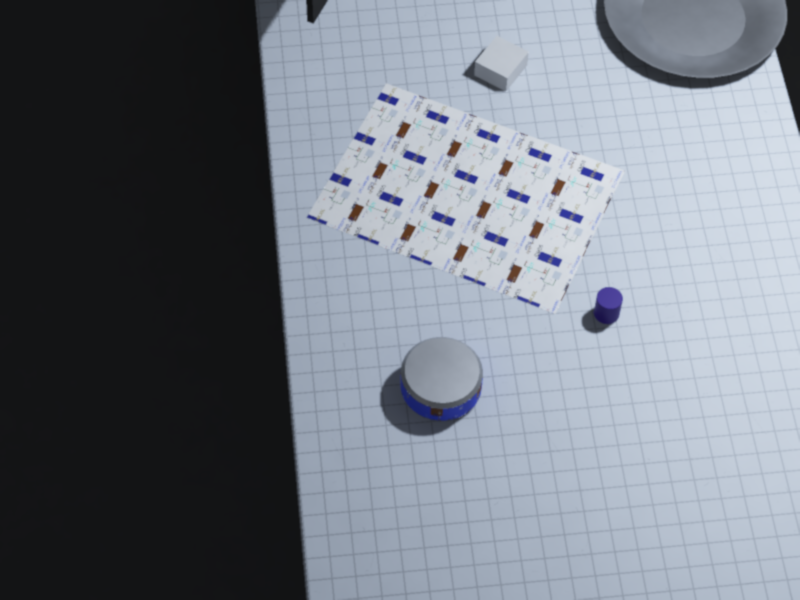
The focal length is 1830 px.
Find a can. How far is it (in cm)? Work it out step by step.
Pixel: (441, 378)
Edge pixels: (441, 337), (441, 420)
Apparent span = 420 - 337 = 83 px
Actual span ≈ 8.8 cm
Distance = focal length · actual span / apparent span = 1830 · 8.8 / 83 = 194.0 cm
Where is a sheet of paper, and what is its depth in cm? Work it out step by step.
Pixel: (468, 197)
Edge pixels: (348, 148), (589, 242)
Apparent span = √((589 - 348)² + (242 - 148)²) = 259 px
Actual span ≈ 29.4 cm
Distance = focal length · actual span / apparent span = 1830 · 29.4 / 259 = 207.7 cm
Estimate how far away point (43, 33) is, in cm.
325.3
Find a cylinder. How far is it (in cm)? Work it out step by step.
Pixel: (608, 305)
Edge pixels: (604, 323), (611, 287)
Apparent span = √((611 - 604)² + (323 - 287)²) = 37 px
Actual span ≈ 4.0 cm
Distance = focal length · actual span / apparent span = 1830 · 4.0 / 37 = 197.8 cm
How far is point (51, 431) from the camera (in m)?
2.83
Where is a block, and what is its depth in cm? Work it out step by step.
Pixel: (501, 63)
Edge pixels: (490, 83), (511, 43)
Apparent span = √((511 - 490)² + (83 - 43)²) = 45 px
Actual span ≈ 5.4 cm
Distance = focal length · actual span / apparent span = 1830 · 5.4 / 45 = 219.6 cm
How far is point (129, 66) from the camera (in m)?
3.21
